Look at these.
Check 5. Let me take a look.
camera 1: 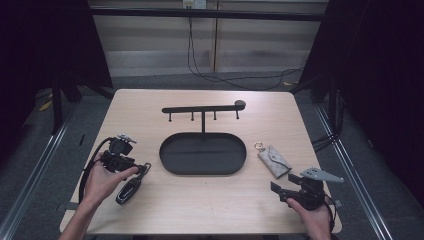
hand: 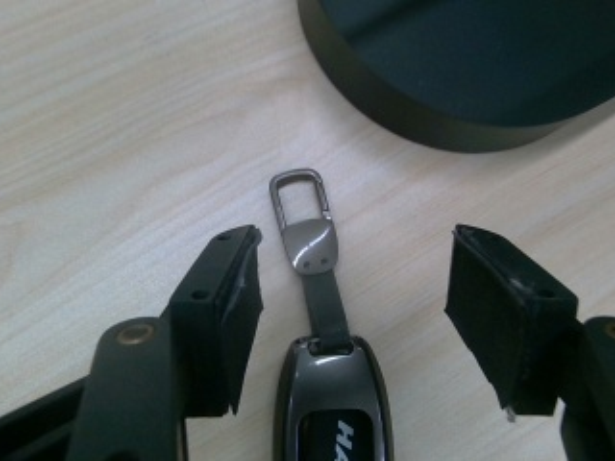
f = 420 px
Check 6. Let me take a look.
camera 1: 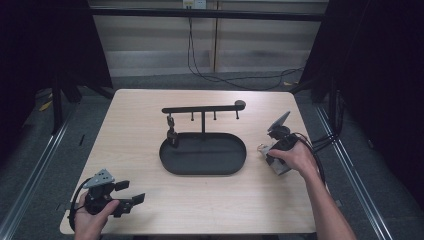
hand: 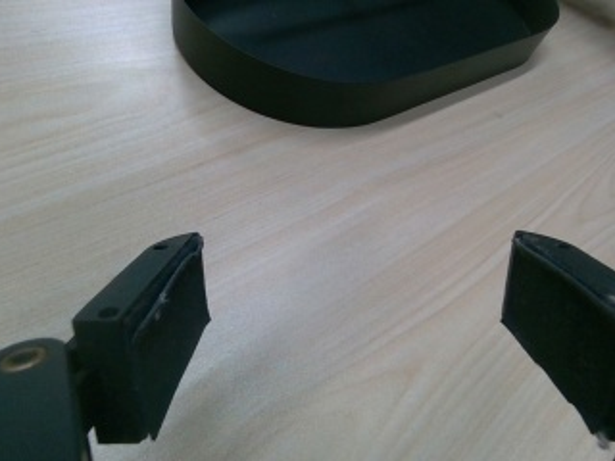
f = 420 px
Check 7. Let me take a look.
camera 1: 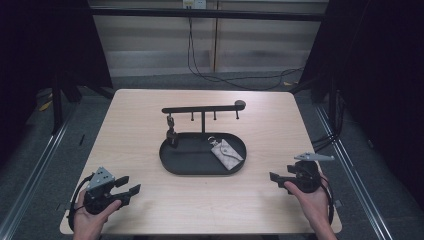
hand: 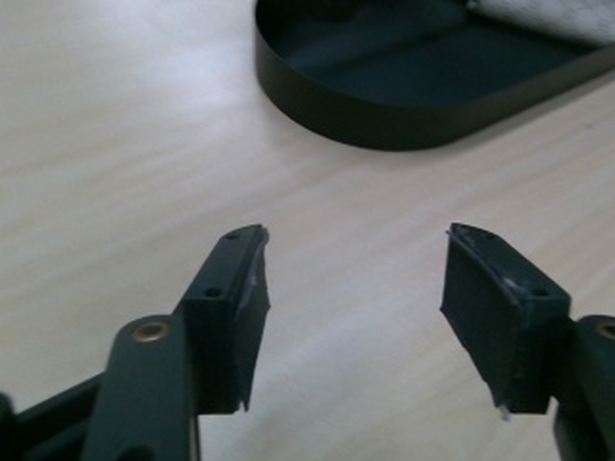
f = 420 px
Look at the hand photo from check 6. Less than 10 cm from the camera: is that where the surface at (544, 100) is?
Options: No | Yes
No

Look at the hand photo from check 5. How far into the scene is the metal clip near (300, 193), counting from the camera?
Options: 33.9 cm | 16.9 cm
16.9 cm

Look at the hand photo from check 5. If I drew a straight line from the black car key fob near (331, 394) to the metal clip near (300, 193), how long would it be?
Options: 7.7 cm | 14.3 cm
7.7 cm

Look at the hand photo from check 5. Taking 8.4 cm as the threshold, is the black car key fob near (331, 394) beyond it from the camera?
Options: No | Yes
Yes

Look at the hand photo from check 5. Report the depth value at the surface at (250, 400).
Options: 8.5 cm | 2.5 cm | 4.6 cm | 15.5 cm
15.5 cm

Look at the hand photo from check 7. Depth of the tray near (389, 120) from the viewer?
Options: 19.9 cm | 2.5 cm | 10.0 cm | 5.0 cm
19.9 cm

